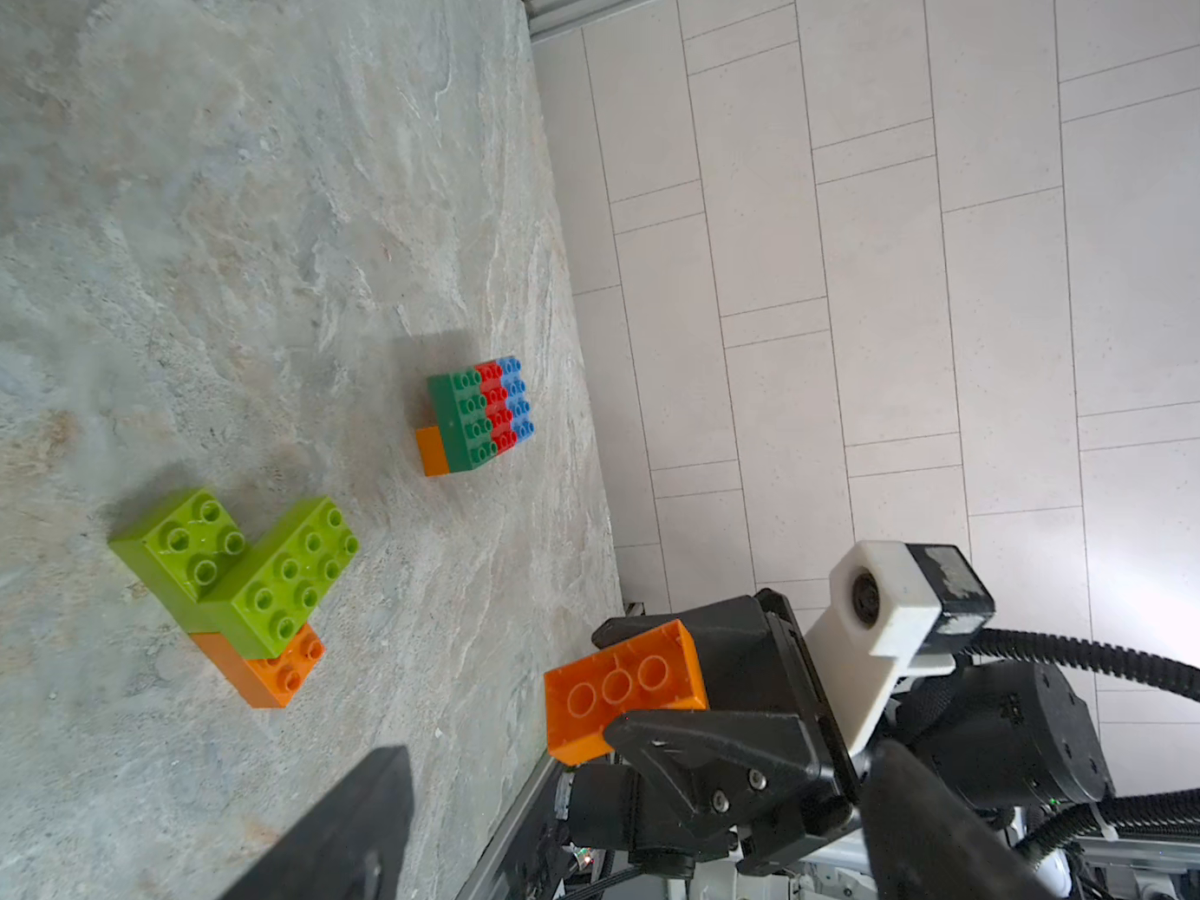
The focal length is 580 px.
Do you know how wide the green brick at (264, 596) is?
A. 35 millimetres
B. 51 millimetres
A.
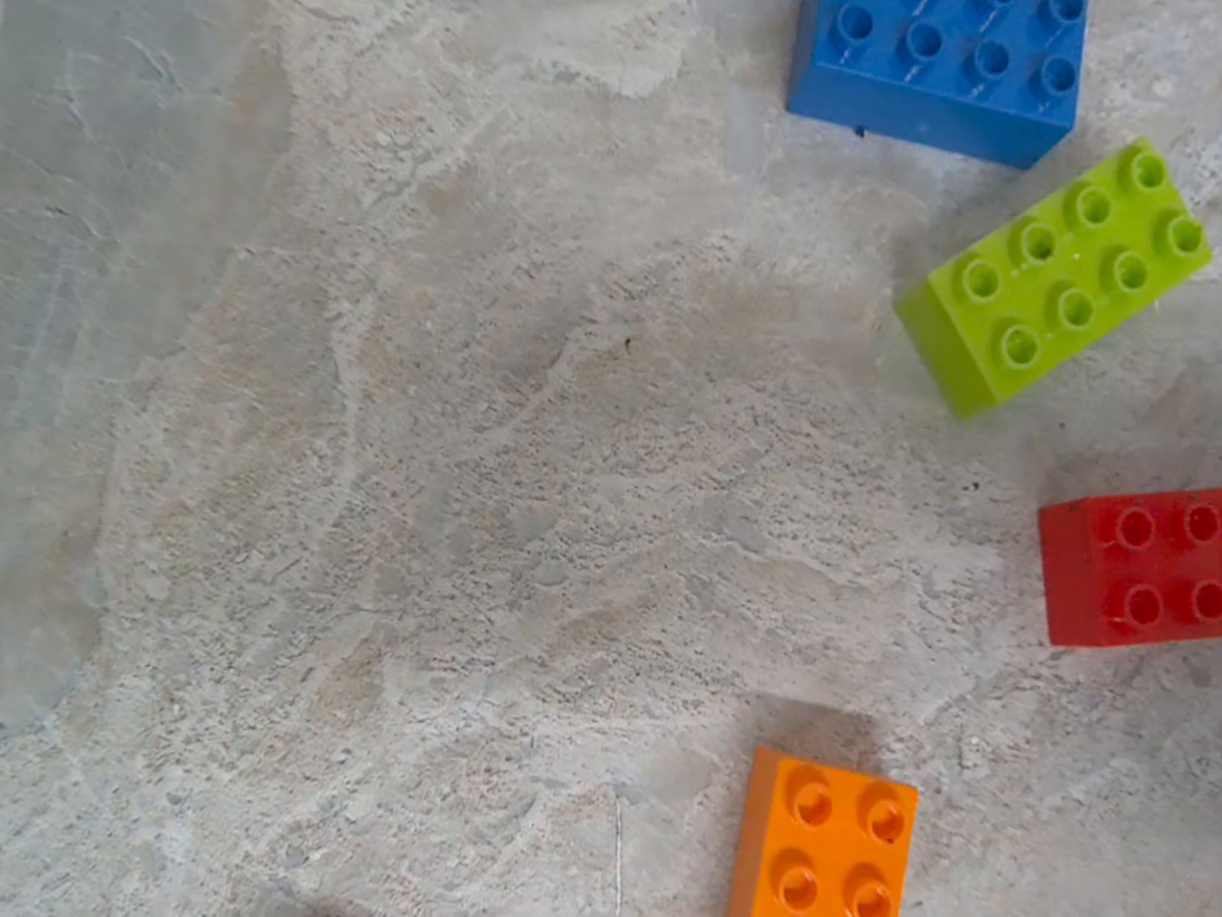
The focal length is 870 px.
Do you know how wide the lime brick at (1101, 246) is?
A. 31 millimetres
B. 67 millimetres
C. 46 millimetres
A.
